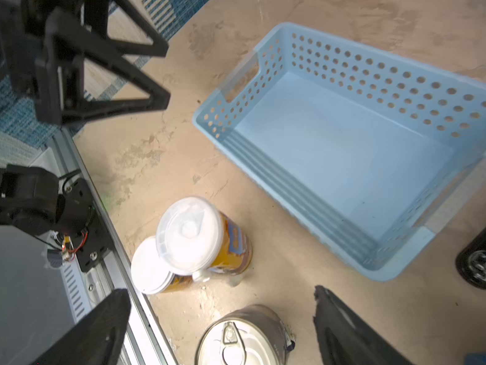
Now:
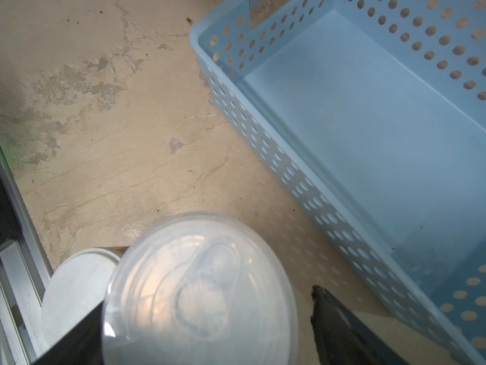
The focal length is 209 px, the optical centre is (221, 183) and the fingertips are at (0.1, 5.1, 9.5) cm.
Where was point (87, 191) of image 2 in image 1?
[148, 215]
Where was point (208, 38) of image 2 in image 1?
[202, 117]
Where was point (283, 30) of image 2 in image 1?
[252, 96]
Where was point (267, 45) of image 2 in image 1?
[244, 107]
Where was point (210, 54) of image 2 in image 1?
[205, 124]
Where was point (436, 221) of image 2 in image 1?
[373, 196]
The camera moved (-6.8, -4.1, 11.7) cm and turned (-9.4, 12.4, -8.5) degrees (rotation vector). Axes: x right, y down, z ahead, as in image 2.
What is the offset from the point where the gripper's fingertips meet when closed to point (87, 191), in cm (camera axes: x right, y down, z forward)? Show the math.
In image 1: (148, 215)
Lens distortion: small, but non-square pixels can throw off triangulation
Depth: about 23.9 cm
Right of the camera = (x - centre x) * depth / focal length = (87 - 221) * 23.9 / 209 = -15.3 cm
Down from the camera = (y - centre y) * depth / focal length = (191 - 183) * 23.9 / 209 = 0.9 cm
Offset = (right, down, depth) - fingertips = (-15.3, 0.9, 23.9) - (0.1, 5.1, 9.5) = (-15.4, -4.2, 14.4) cm
Would the fingertips close on that exact spot? no
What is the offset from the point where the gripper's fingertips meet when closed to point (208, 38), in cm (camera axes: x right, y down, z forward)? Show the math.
In image 1: (202, 117)
Lens distortion: small
With the camera's turn undone = (202, 117) rotated by (9.4, -12.4, 8.5) degrees = (166, 67)
Shift in x = 166 - 208 = -42 px
Pixels from centre = 166 - 221 = -55 px
Depth = (focal length * move right - pixels from centre * move ahead) / shift = (209 * (-6.8) - (-55) * 11.7) / (-42) = (-1421.2 - (-643.5)) / (-42) = -777.7 / (-42) = 18.5 cm
Right of the camera: about -1.2 cm
Down from the camera: about -12.0 cm
Offset = (right, down, depth) - fingertips = (-1.2, -12.0, 18.5) - (0.1, 5.1, 9.5) = (-1.3, -17.1, 9.0) cm
Would the fingertips close on that exact spot? no
